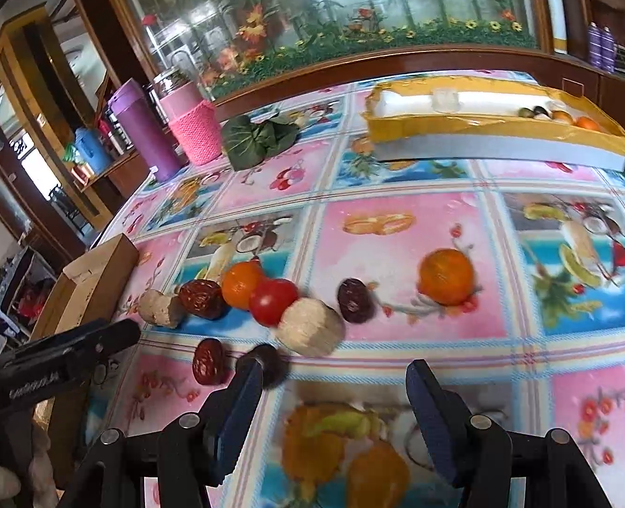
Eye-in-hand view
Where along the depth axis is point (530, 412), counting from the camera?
9.1 cm

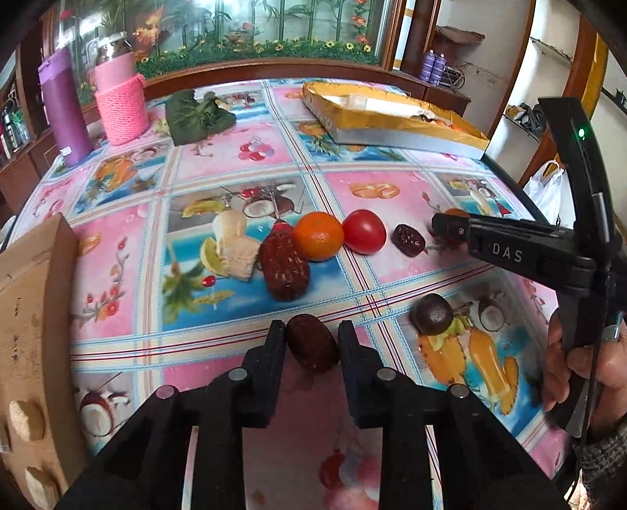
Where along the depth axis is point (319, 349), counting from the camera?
10.8 cm

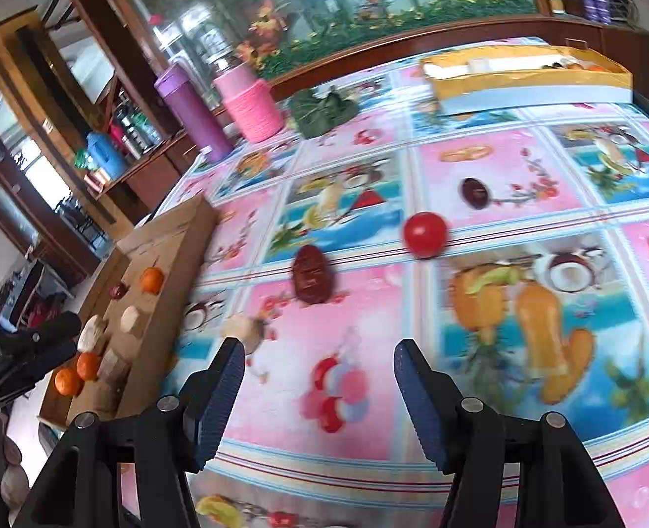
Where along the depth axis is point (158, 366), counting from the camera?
21.1 cm

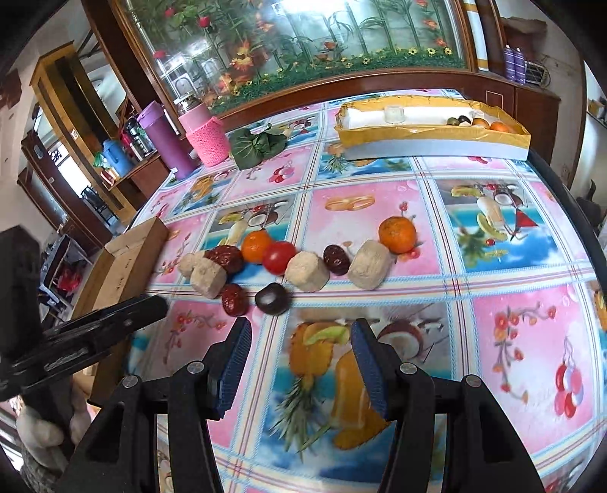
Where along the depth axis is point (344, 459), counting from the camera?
10.2 cm

